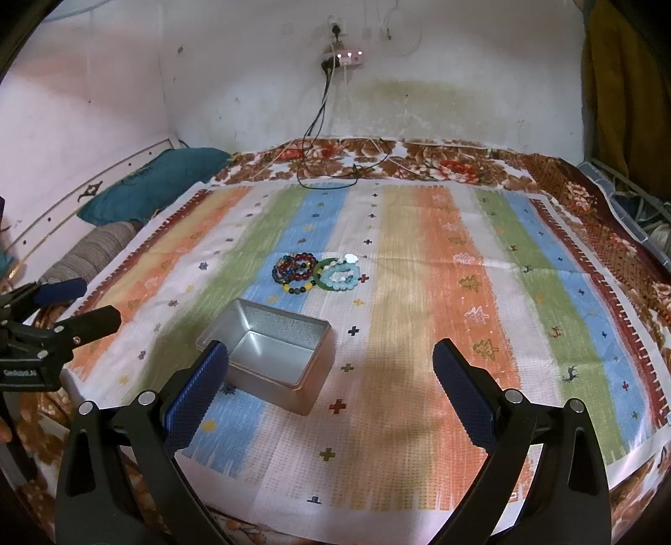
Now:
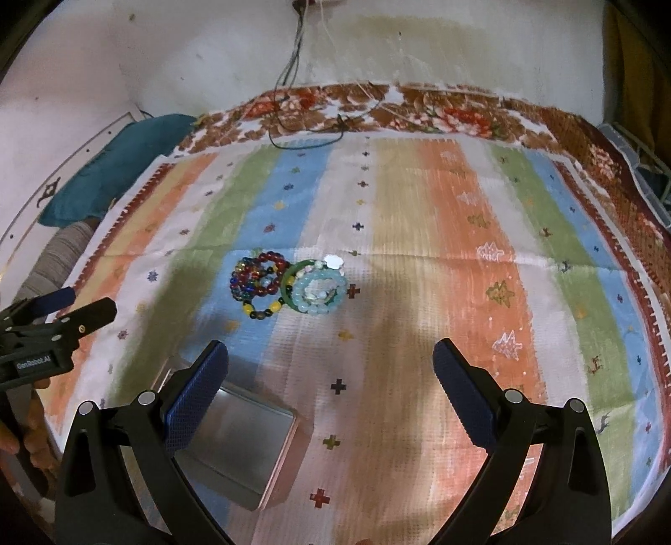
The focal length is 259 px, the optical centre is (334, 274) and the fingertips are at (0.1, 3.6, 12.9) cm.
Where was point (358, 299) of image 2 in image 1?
[367, 282]
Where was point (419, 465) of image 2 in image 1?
[413, 383]
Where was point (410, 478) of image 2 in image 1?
[406, 394]
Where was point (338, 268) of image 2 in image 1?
[354, 262]
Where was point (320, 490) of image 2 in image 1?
[338, 400]
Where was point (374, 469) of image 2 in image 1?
[379, 386]
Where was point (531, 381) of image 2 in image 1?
[497, 338]
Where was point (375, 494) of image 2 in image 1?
[380, 405]
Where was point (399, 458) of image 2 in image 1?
[397, 376]
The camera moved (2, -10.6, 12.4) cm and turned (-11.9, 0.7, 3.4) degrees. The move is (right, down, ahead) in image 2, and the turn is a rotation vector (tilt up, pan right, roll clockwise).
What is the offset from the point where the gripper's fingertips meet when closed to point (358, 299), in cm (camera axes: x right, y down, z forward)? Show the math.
Match in image 1: (367, 282)
Lens distortion: small
With the camera's turn undone = (367, 282) rotated by (11.9, -0.7, -3.4) degrees = (363, 226)
Shift in y = 226 - 299 = -73 px
Pixels from centre = 226 - 274 = -48 px
Depth = (focal length * move down - pixels from centre * move ahead) / shift = (259 * (-10.6) - (-48) * 12.4) / (-73) = (-2745.4 - (-595.2)) / (-73) = -2150.2 / (-73) = 29.5 cm
Right of the camera = (x - centre x) * depth / focal length = (358 - 334) * 29.5 / 259 = 2.7 cm
Down from the camera = (y - centre y) * depth / focal length = (299 - 274) * 29.5 / 259 = 2.8 cm
From the fingertips = (right, down, depth) - fingertips = (2.7, 2.8, 29.5) - (0.1, 3.6, 12.9) = (2.6, -0.8, 16.6) cm
Would the fingertips close on that exact spot? no
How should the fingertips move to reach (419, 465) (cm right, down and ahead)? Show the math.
Match in image 1: (413, 383)
Lens distortion: too large to triangulate
Estimated depth: about 17.5 cm
Right of the camera: about 7.6 cm
Down from the camera: about 17.2 cm
From the fingertips = (right, down, depth) - fingertips = (7.6, 17.2, 17.5) - (0.1, 3.6, 12.9) = (7.5, 13.6, 4.6) cm
Would the fingertips close on that exact spot? no
